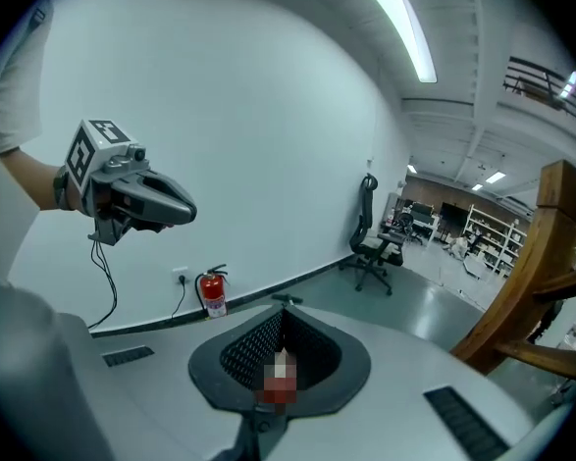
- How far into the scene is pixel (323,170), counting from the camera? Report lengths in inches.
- Roughly 42.5 inches.
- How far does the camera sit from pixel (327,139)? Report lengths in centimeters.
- It's 98.8 centimeters away.
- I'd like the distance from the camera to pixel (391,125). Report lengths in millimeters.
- It's roughly 1494 millimeters from the lens.
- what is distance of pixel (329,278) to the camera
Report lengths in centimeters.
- The camera is 160.3 centimeters from pixel (329,278).
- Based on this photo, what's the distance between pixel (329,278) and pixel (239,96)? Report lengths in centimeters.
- Straight line: 173.6 centimeters.
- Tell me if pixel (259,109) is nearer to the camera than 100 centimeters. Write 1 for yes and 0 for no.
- 1
